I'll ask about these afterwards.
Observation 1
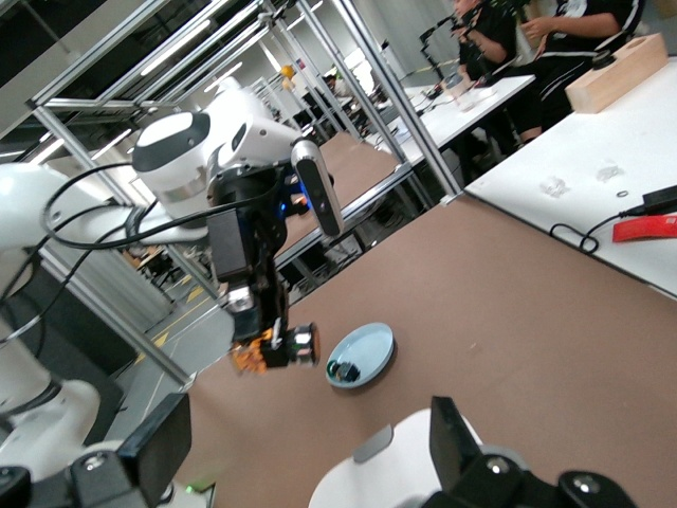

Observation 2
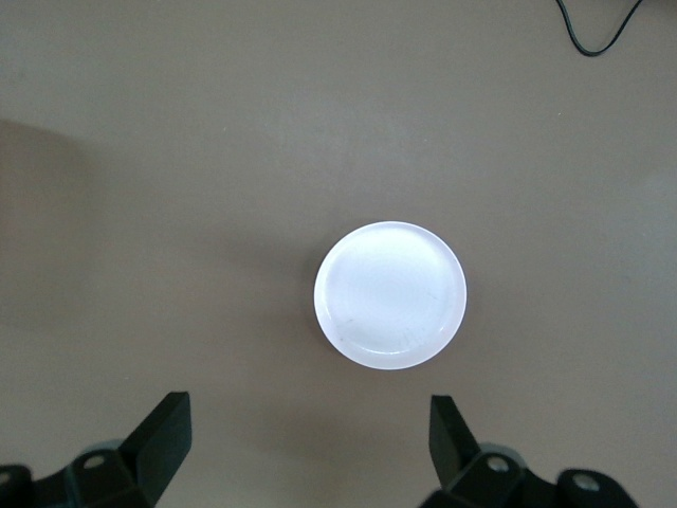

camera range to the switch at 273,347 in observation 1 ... 17.1 inches
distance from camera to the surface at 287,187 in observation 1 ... 17.2 inches
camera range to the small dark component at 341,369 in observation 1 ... 37.1 inches
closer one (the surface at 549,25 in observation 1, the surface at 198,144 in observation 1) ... the surface at 198,144 in observation 1
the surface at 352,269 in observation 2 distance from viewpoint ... 20.0 inches
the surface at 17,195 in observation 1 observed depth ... 19.8 inches
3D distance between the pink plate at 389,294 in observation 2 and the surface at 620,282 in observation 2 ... 11.4 inches
